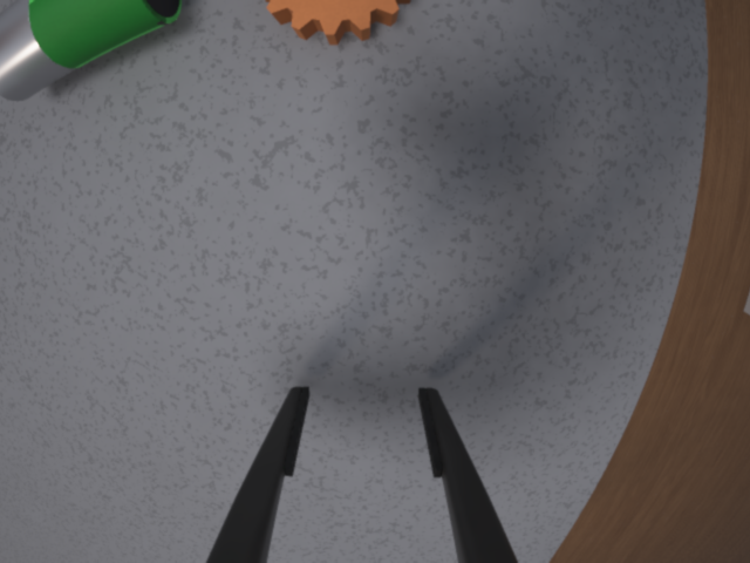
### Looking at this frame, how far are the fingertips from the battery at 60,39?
143 millimetres

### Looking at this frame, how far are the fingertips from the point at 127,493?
151 millimetres

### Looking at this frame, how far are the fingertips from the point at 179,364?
68 millimetres

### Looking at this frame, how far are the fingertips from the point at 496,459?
68 millimetres

